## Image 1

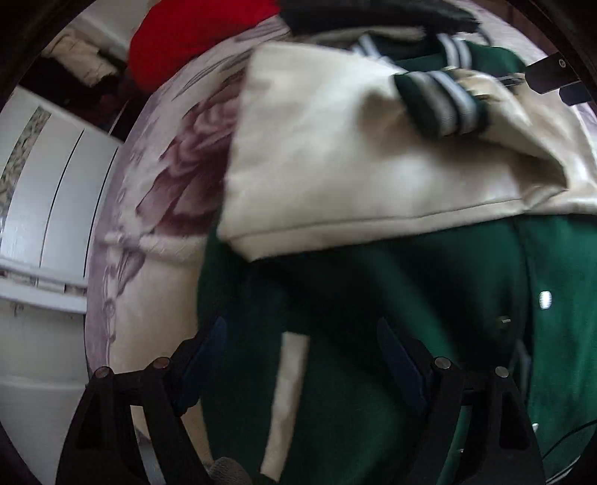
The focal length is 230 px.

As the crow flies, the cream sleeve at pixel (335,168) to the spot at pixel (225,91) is 41.6 centimeters.
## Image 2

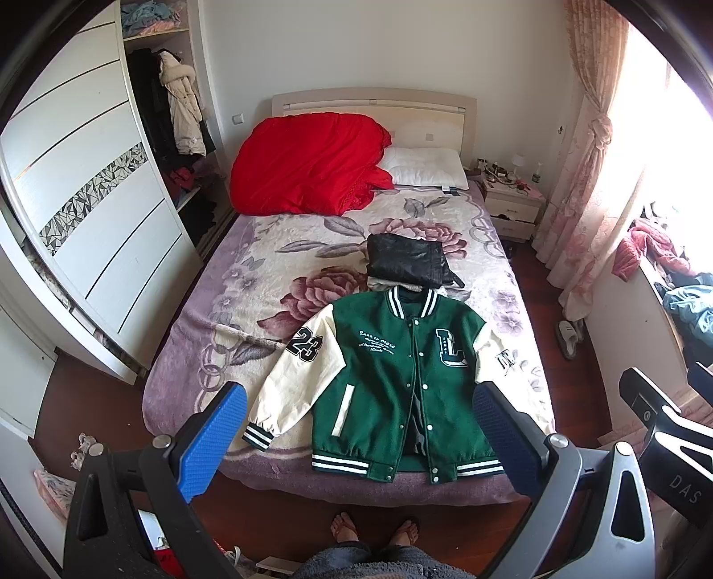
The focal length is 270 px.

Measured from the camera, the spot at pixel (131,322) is 116.0 centimeters away.
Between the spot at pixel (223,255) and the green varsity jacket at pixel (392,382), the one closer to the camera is the green varsity jacket at pixel (392,382).
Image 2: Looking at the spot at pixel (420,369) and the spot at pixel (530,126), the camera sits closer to the spot at pixel (420,369).
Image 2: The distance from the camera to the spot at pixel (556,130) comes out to 135.0 centimeters.
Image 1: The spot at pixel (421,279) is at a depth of 16.7 centimeters.
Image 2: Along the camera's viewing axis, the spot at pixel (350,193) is 136.8 centimeters out.
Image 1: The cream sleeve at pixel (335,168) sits 18.2 centimeters from the camera.
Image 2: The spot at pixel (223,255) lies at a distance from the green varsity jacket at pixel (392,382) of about 100.2 centimeters.
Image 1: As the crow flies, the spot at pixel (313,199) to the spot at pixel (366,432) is 20.7 centimeters.
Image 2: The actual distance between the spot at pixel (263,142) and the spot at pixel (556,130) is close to 207.6 centimeters.
